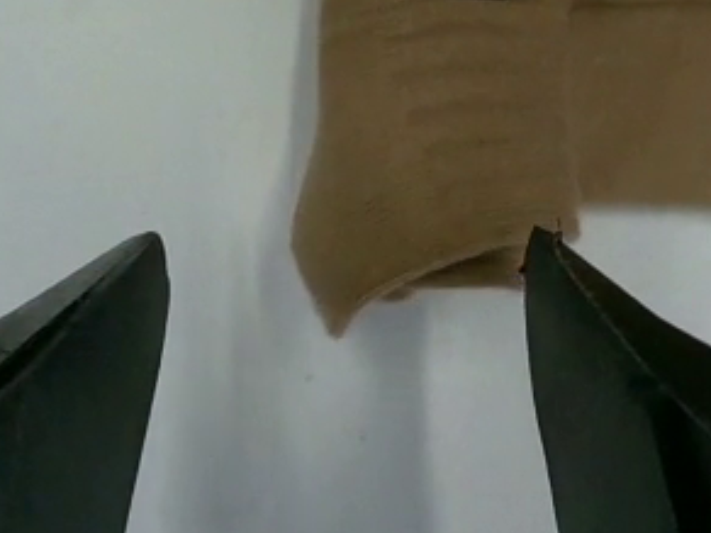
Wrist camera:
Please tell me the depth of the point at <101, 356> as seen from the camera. I'd estimate 4.7 in.
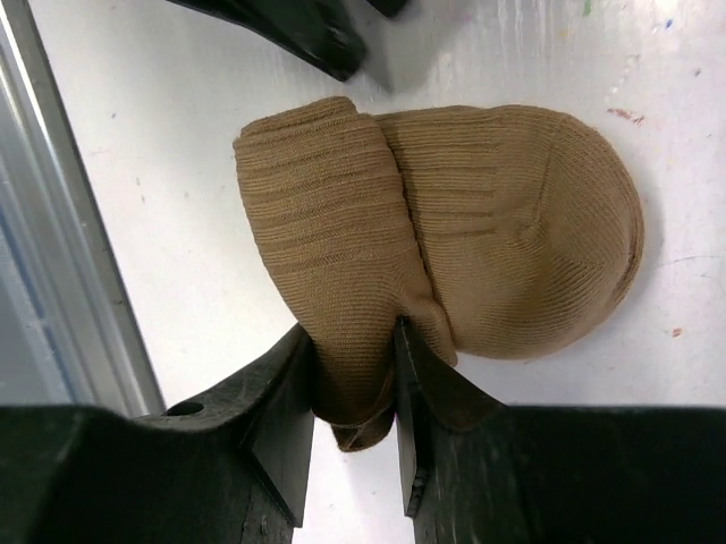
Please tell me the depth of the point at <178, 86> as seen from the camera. I'd estimate 6.7 in.
